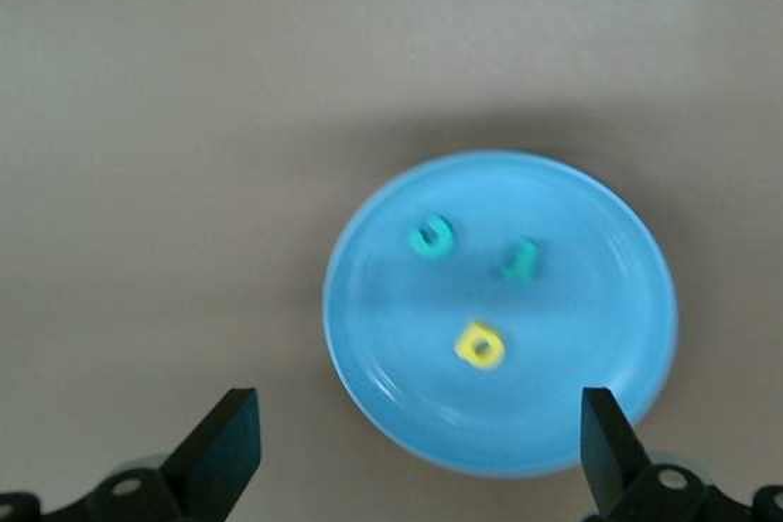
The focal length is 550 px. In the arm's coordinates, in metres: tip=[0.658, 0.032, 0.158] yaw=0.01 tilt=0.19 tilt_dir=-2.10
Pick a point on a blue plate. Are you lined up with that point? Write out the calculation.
Blue plate: pixel (498, 286)
Spot straight below the gripper: (465, 231)
Error right in the image: about 0.019 m
Error up in the image: about -0.034 m
Image right, in the arm's axes = (cos(yaw), sin(yaw)) = (cos(0.01), sin(0.01)) = (1.000, 0.010)
Image up, in the arm's axes = (-sin(yaw), cos(yaw)) = (-0.010, 1.000)
Move = error right * image right + error up * image up = 0.019 * (1.000, 0.010) + (-0.034) * (-0.010, 1.000) = (0.019, -0.034) m
Target = tip + move = (0.658, 0.032) + (0.019, -0.034) = (0.677, -0.002) m
Length of the move = sqrt(0.019^2 + (-0.034)^2) = 0.039 m
Lined up (within 0.02 m)? 0.039 >= 0.02, so no
